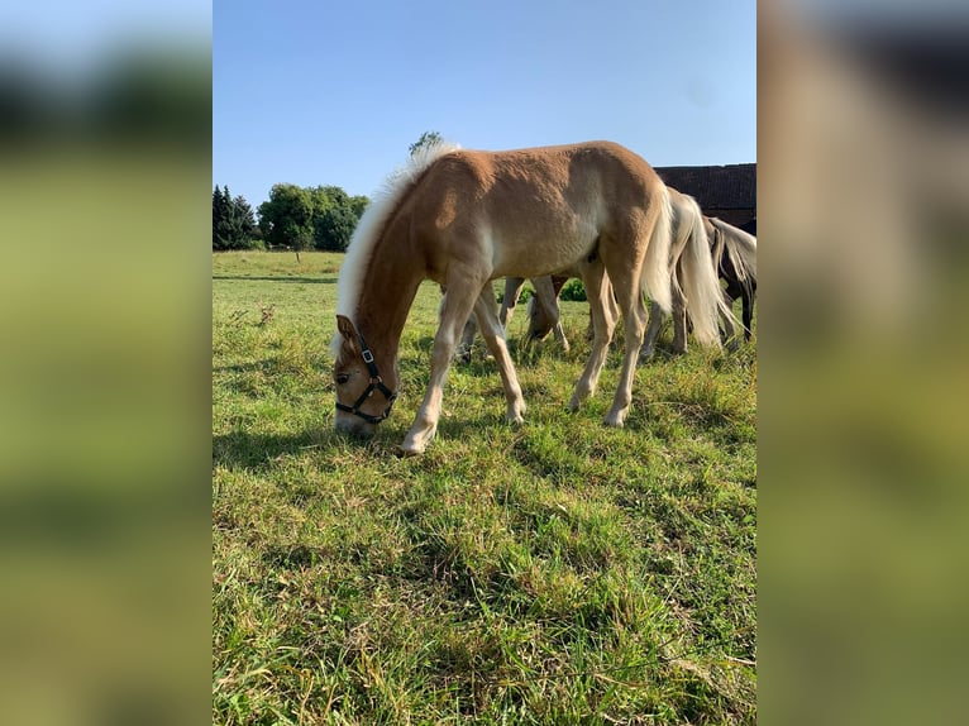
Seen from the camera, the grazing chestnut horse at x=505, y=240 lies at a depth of 229 cm.
